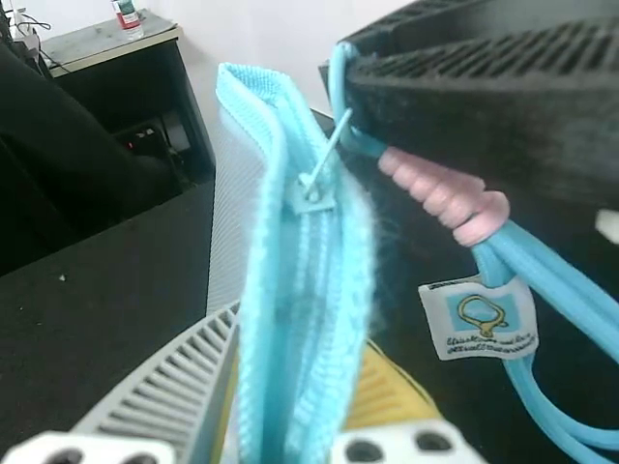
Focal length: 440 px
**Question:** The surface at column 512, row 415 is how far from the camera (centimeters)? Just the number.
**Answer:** 21.8

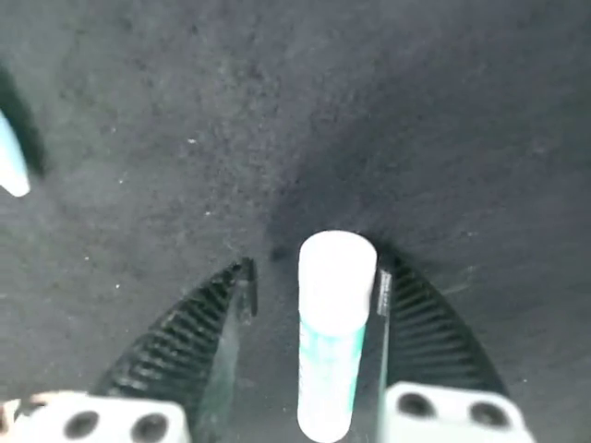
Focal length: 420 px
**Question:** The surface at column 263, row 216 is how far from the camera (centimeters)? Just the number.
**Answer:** 12.0

